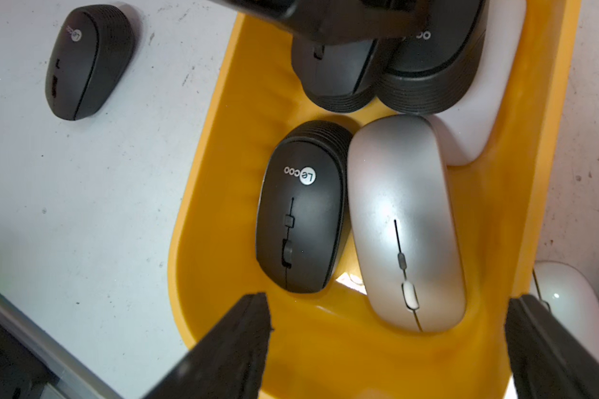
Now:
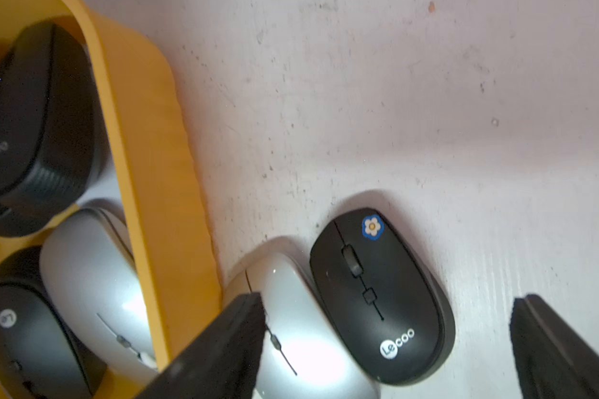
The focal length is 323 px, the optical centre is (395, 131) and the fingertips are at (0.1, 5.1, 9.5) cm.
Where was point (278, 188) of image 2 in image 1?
[590, 200]
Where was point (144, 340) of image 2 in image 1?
[424, 272]
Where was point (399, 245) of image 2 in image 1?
out of view
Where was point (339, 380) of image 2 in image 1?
out of view
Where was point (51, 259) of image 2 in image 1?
[368, 144]
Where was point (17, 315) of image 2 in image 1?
[315, 178]
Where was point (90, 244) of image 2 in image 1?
[415, 150]
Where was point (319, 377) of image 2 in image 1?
out of view
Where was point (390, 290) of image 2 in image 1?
out of view
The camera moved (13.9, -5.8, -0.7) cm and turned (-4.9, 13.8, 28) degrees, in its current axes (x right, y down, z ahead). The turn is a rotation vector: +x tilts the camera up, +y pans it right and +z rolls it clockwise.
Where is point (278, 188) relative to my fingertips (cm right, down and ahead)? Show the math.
In image 1: (590, 200)
Lens distortion: small
Without the rotation = (590, 200) rotated by (4.9, -13.8, -28) degrees = (500, 96)
Disparity in x = 500 - 278 = 222 px
Pixels from centre = 500 - 395 = 105 px
Depth = (focal length × move right - pixels from centre × move ahead) / disparity = (323 × 13.9 - 105 × (-0.7)) / 222 = (4489.7 - (-73.5)) / 222 = 4563.2 / 222 = 20.6 cm
Right of the camera ≈ -7.4 cm
Down from the camera ≈ 3.4 cm
From the fingertips = (right, down, depth) - fingertips = (-7.4, 3.4, 20.6) - (0.1, 5.1, 9.5) = (-7.5, -1.7, 11.1) cm
Between the fingers? no
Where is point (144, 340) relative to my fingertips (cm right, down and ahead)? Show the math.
In image 1: (424, 272)
Lens distortion: small
Without the rotation = (424, 272) rotated by (4.9, -13.8, -28) degrees = (403, 229)
Disparity in x = 403 - 144 = 259 px
Pixels from centre = 403 - 395 = 8 px
Depth = (focal length × move right - pixels from centre × move ahead) / disparity = (323 × 13.9 - 8 × (-0.7)) / 259 = (4489.7 - (-5.6)) / 259 = 4495.3 / 259 = 17.4 cm
Right of the camera ≈ -13.6 cm
Down from the camera ≈ 10.6 cm
From the fingertips = (right, down, depth) - fingertips = (-13.6, 10.6, 17.4) - (0.1, 5.1, 9.5) = (-13.7, 5.5, 7.9) cm
Between the fingers? no
